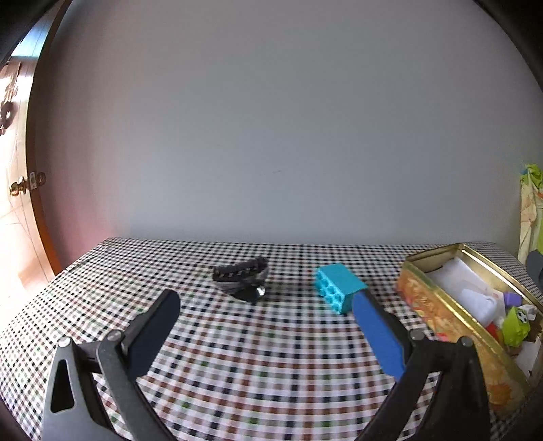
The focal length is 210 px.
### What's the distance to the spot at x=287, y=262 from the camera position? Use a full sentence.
The spot at x=287, y=262 sits 0.337 m from the camera.

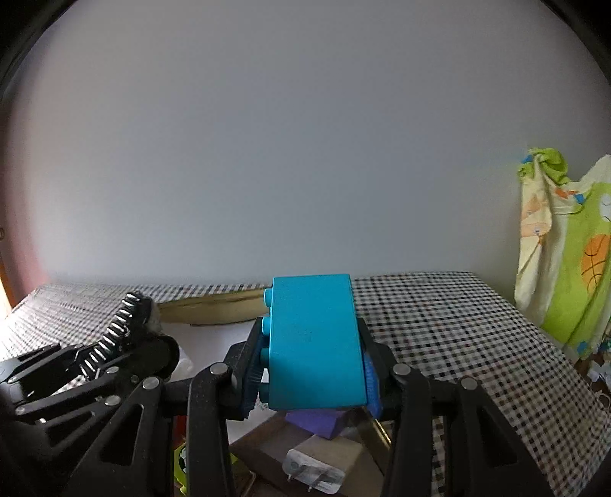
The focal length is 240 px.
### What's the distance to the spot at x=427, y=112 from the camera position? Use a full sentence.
The spot at x=427, y=112 sits 0.291 m from the camera.

